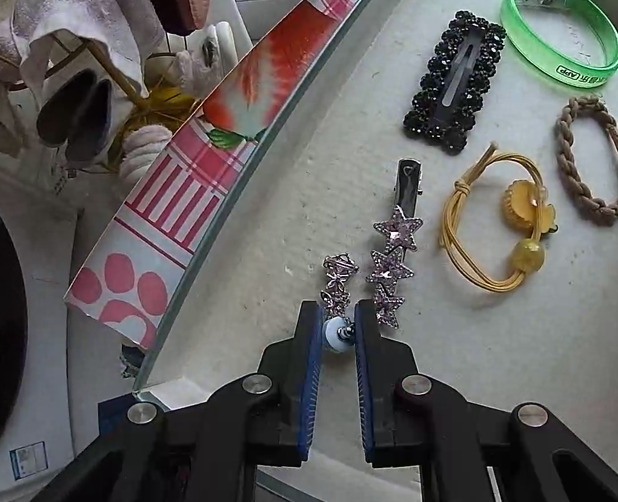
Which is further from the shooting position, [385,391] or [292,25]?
[292,25]

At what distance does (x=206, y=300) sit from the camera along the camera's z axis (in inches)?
5.13

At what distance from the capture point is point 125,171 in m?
0.53

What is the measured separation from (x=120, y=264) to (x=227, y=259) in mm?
43

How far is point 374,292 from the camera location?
13.7cm

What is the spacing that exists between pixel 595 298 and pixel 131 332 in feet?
0.64

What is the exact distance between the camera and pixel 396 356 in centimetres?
9.4

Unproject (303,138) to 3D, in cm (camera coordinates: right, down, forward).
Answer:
(-0.3, -4.4, 14.4)

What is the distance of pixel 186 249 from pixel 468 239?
11.2 centimetres

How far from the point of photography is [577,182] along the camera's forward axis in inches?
5.09

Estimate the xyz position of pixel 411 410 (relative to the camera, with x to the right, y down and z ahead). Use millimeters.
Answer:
(21, 35, 74)

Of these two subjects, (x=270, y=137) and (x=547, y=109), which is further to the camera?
(x=547, y=109)

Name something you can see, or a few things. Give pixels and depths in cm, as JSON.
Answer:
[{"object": "pearl drop earring", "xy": [336, 287], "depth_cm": 13.8}]

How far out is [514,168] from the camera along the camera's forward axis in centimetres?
13.9

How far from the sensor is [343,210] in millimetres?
145

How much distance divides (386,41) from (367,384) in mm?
155

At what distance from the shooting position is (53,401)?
0.63 metres

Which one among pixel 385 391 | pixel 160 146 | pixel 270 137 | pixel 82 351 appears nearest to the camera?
pixel 385 391
